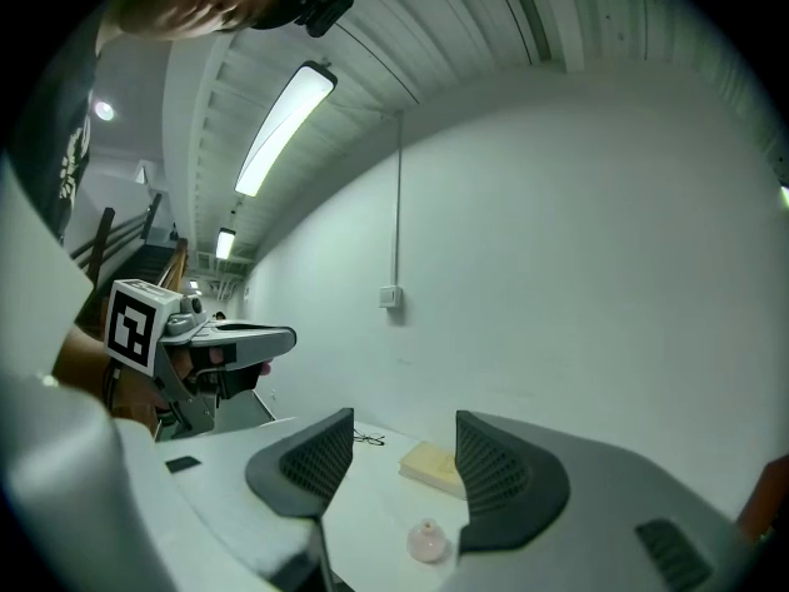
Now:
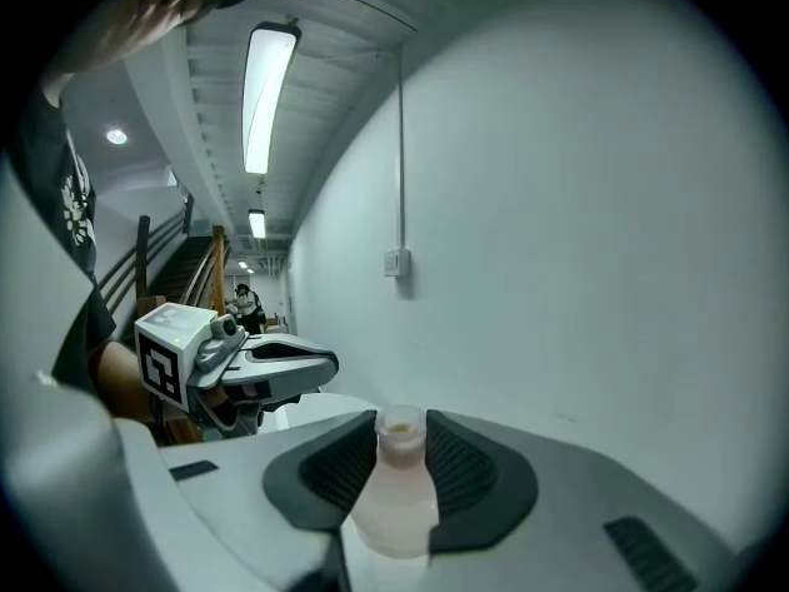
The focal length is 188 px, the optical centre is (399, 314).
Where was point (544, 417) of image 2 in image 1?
[511, 395]
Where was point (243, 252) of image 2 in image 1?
[197, 271]
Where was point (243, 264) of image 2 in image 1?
[194, 284]
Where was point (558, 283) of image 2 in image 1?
[509, 309]
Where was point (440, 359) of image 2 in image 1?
[430, 369]
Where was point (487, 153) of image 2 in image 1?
[466, 226]
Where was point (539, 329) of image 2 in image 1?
[500, 338]
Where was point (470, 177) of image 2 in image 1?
[453, 240]
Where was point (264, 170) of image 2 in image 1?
[253, 193]
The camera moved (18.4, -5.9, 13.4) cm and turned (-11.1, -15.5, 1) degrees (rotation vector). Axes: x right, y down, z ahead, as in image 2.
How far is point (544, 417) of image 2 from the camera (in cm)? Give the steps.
Same point in image 1: (511, 395)
Lens distortion: too large to triangulate
Estimated depth ≈ 30.2 cm
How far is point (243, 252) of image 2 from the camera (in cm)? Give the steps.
Same point in image 1: (197, 271)
Lens distortion: too large to triangulate
Estimated depth ≈ 375.4 cm
